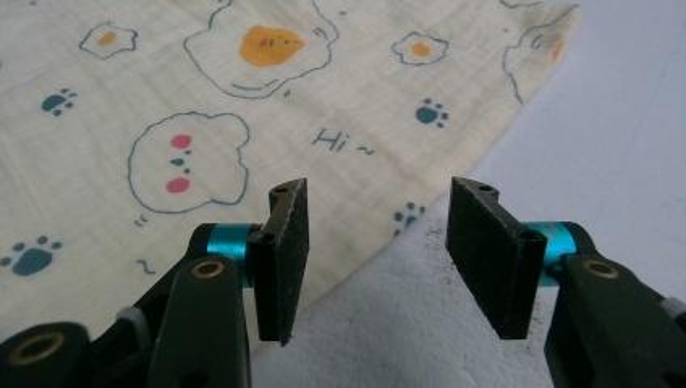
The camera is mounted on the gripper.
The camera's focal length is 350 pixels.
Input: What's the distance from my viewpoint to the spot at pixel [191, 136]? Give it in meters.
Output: 0.154 m
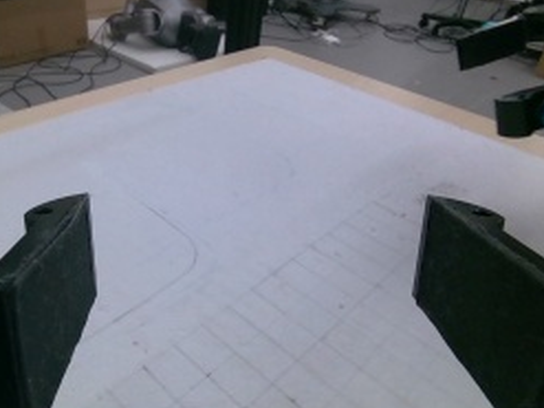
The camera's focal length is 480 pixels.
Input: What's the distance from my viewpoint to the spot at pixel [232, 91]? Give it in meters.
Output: 0.516 m
